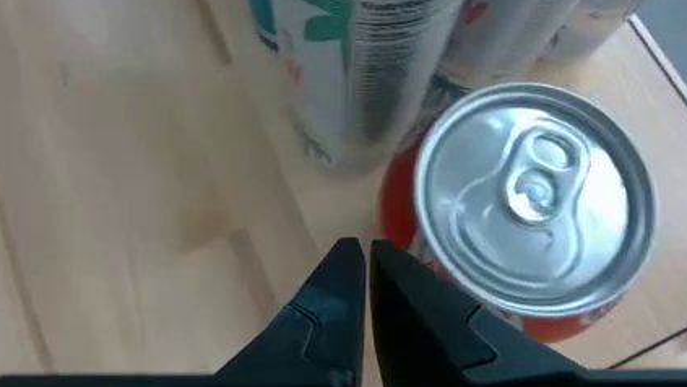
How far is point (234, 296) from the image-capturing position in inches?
10.82

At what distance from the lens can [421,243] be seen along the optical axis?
119 millimetres

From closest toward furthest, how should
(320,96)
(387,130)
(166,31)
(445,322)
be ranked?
1. (445,322)
2. (320,96)
3. (387,130)
4. (166,31)

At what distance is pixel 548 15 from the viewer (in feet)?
0.58

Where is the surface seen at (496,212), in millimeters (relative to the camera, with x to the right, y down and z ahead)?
(34, 4, 119)

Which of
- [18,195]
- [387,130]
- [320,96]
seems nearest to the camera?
[320,96]

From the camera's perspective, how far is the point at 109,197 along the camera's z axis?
0.29m

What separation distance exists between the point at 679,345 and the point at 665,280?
5.8 centimetres

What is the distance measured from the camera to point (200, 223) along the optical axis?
0.28 metres

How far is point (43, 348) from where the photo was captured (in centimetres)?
26.4

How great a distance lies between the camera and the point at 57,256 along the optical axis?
0.907 feet

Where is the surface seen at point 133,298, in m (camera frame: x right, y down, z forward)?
(-0.109, 0.054, 0.273)

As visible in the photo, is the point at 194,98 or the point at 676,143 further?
the point at 194,98

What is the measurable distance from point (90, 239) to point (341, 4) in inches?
8.64

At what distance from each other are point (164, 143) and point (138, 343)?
0.11 metres

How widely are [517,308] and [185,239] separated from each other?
20.7 cm

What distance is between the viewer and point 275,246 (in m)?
0.28

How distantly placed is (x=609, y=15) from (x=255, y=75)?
16.3 cm

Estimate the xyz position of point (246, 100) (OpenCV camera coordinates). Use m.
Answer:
(-0.057, -0.054, 0.304)

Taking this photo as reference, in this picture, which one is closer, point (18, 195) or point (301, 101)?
point (301, 101)

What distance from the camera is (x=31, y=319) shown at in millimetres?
267

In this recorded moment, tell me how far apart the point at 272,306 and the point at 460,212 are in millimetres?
176

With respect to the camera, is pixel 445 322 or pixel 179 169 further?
pixel 179 169
